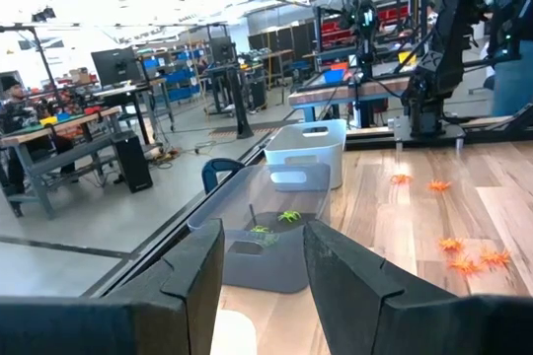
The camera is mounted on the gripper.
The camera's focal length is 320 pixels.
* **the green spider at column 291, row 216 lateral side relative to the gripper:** Right
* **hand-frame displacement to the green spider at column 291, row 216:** 0.070 m right, 0.162 m down, 0.342 m forward
